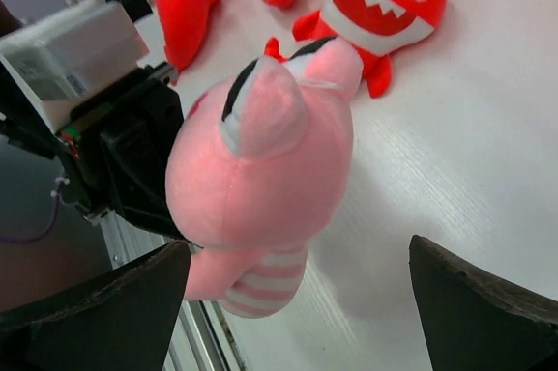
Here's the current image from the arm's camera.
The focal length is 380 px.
If a crop box centered on the pink striped toy were slid until it was centered on the red shark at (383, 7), would it slide right or left? Return JSON.
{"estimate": "right"}

If the red shark were stacked directly on top of the pink striped toy, which way would the red shark have to shift sideways in the image: right or left? Return JSON.
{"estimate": "left"}

If the photo were rotated 90 degrees clockwise, which would be further right: the pink striped toy or the red shark? Return JSON.
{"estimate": "the red shark"}

Does the red shark fall short of being as far from the camera as the pink striped toy? Return JSON.
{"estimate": "no"}

By the rule that equal-sized things look smaller with distance, which of two equal-sized objects at these positions would seem largest, the red shark or the pink striped toy? Return JSON.
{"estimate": "the pink striped toy"}

